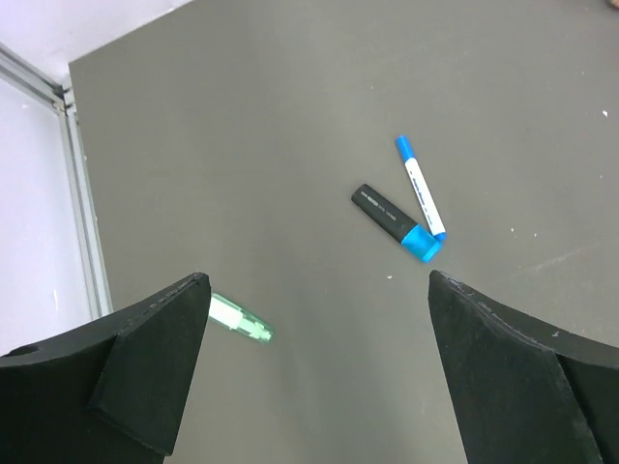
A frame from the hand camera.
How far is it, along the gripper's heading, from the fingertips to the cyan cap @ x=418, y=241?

0.155 m

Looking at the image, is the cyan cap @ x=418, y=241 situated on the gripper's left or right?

right

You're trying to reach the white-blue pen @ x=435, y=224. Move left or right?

right

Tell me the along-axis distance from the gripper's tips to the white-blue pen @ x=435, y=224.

0.173 m

